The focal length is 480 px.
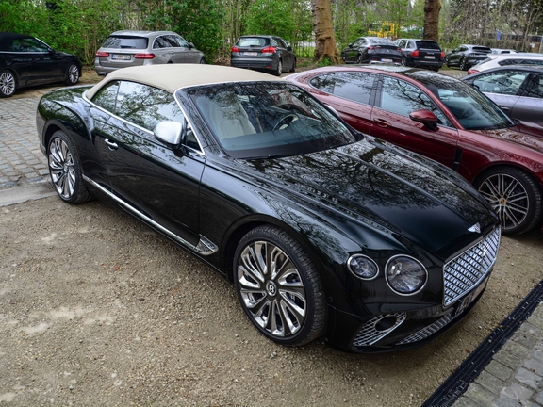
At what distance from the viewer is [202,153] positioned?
3488mm

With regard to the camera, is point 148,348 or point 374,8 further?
point 374,8

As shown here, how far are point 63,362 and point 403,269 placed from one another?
2082mm

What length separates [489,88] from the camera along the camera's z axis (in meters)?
7.83

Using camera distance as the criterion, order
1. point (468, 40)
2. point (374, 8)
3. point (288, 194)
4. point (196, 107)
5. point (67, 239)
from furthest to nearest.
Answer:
point (468, 40)
point (374, 8)
point (67, 239)
point (196, 107)
point (288, 194)

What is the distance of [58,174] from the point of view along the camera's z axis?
5190mm

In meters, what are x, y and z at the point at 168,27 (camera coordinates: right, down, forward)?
(-3.79, -6.46, 17.66)

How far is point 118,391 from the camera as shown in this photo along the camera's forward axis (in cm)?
270

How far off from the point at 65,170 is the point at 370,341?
3757 mm

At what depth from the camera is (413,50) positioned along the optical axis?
2203 centimetres

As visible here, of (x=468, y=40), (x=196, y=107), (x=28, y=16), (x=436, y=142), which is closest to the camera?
(x=196, y=107)

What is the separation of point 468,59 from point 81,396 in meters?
27.2

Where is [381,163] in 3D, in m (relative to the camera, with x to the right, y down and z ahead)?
(0.85, -0.31, 3.74)

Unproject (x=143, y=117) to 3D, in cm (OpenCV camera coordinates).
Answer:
(-108, -73, 407)

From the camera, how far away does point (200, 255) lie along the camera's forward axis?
3.53 meters

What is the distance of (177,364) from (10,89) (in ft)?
35.0

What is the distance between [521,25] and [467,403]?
50.9 meters

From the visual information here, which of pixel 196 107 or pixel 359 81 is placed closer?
pixel 196 107

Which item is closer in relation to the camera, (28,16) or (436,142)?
(436,142)

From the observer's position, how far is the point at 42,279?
3.76 meters

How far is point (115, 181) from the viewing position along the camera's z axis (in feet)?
14.0

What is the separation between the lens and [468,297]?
9.77 feet

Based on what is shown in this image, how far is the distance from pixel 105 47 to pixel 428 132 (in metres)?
10.4
